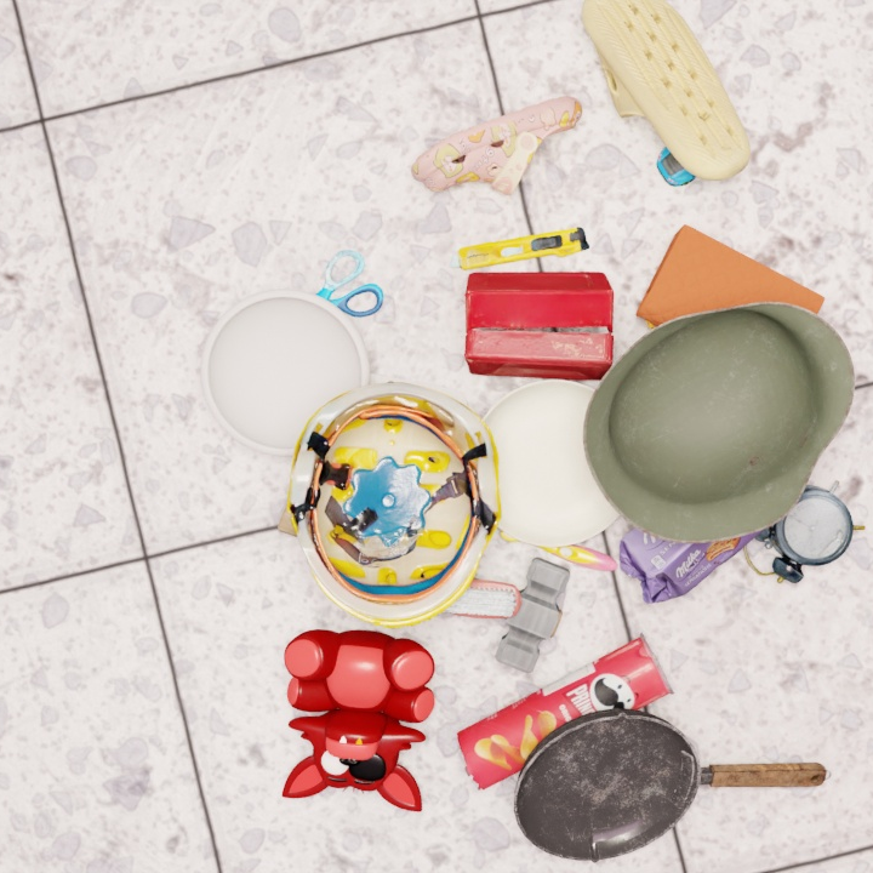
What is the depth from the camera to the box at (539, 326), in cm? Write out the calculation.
Edge pixels: (466, 326), (612, 326)
Actual size across the view ~ 15.4 cm
Apparent size = 612 - 466 = 146 px
Focal length ~ 1110 px
Distance from the camera = focal length * actual size / apparent size = 1110 * 15.4 / 146 = 117.1 cm
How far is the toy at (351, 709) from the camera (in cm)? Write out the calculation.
Edge pixels: (360, 630), (360, 790)
Actual size across the view ~ 17.0 cm
Apparent size = 790 - 630 = 160 px
Distance from the camera = focal length * actual size / apparent size = 1110 * 17.0 / 160 = 117.9 cm
